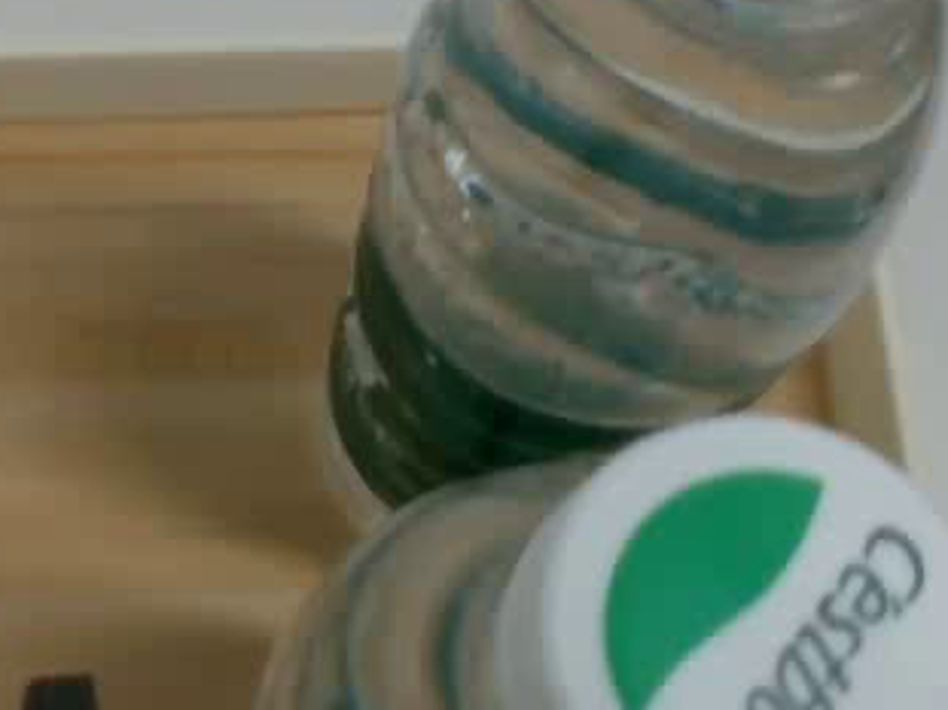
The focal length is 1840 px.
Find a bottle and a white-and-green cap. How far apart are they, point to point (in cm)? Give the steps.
Bottle: pixel (659, 126), depth ≈ 18.6 cm
White-and-green cap: pixel (745, 656), depth ≈ 13.7 cm
Difference across the image ≈ 4.9 cm
Depth difference = 18.6 - 13.7 = 4.9 cm
Total distance = √(difference across the image² + depth difference²) = √(4.9² + 4.9²) = 6.9 cm
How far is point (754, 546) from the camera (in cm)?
13.9
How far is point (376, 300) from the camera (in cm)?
24.6
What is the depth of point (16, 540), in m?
0.32
